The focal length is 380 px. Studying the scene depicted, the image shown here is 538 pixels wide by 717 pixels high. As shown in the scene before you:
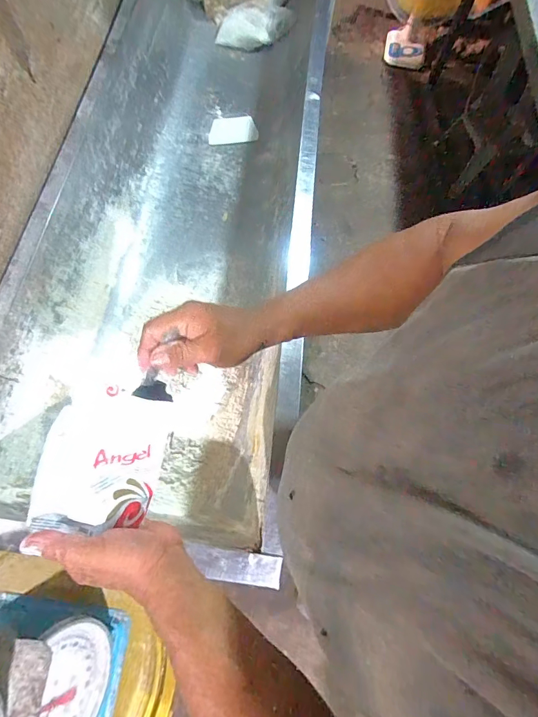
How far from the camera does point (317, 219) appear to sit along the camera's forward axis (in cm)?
162.8

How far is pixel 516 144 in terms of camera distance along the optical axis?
5.265 feet

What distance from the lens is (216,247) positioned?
102.4cm

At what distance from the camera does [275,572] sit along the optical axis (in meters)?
0.559

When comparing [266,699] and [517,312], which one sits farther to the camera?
[266,699]

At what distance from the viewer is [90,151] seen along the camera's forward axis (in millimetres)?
771

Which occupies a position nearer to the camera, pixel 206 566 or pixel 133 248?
pixel 206 566

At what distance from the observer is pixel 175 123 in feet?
3.566

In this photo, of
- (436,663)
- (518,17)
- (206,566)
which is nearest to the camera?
(436,663)

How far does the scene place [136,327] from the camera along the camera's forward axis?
90.4cm

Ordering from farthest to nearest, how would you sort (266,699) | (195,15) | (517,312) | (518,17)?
(518,17)
(195,15)
(266,699)
(517,312)

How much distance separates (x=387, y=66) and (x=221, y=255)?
175.3cm

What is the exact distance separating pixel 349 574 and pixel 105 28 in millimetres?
1194

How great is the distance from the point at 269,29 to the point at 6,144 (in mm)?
1029

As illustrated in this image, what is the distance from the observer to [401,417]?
0.887ft

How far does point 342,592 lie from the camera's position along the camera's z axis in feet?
0.902

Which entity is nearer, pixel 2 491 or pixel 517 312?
pixel 517 312

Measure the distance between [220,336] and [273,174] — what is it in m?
0.852

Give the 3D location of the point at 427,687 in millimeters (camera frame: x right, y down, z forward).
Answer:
(67, 138, 187)

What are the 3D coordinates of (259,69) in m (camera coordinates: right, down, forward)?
(-0.036, -1.004, 1.206)

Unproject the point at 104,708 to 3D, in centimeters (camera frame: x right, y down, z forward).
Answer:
(-27.2, 56.2, 69.4)

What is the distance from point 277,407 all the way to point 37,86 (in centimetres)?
74.3

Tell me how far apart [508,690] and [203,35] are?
5.334 ft
